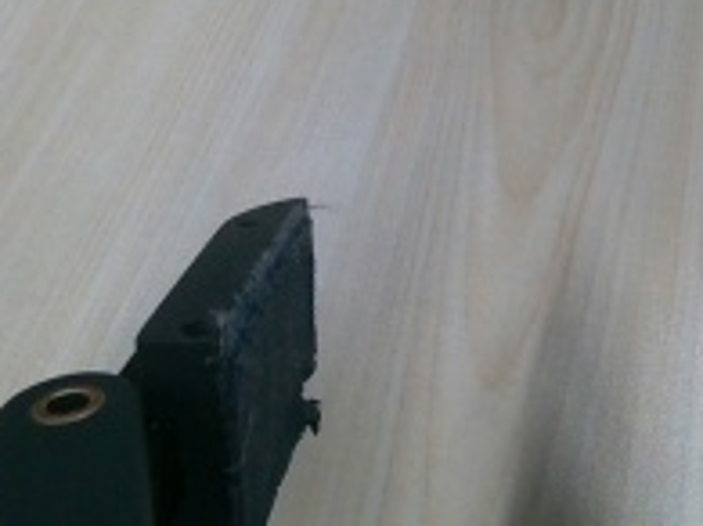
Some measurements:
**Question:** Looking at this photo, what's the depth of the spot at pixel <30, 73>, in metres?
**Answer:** 0.213 metres

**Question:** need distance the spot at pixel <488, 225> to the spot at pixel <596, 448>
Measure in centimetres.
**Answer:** 5.3 centimetres

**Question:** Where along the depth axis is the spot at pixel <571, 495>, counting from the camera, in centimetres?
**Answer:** 14.2 centimetres

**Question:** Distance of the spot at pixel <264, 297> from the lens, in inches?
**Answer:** 3.4 inches

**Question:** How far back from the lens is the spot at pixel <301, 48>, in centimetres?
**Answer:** 20.5 centimetres

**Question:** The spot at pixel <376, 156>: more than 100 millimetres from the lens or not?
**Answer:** Yes

